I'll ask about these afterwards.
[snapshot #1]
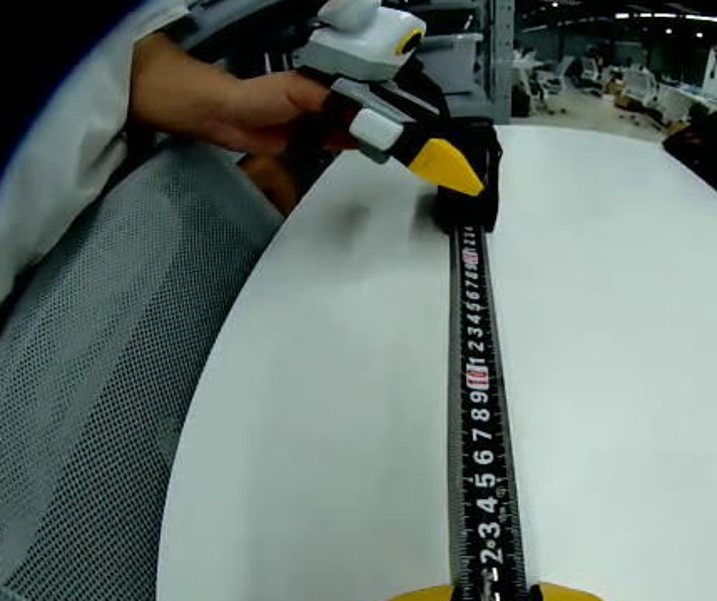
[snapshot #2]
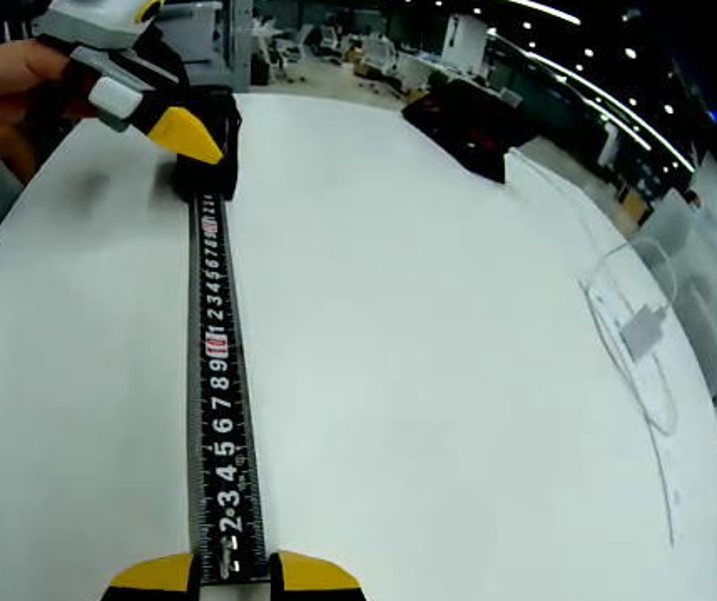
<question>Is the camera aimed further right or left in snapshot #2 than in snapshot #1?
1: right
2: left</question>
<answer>1</answer>
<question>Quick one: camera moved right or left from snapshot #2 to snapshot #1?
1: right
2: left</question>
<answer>2</answer>
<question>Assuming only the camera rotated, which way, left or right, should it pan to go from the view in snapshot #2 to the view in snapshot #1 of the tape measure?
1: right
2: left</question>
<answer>2</answer>
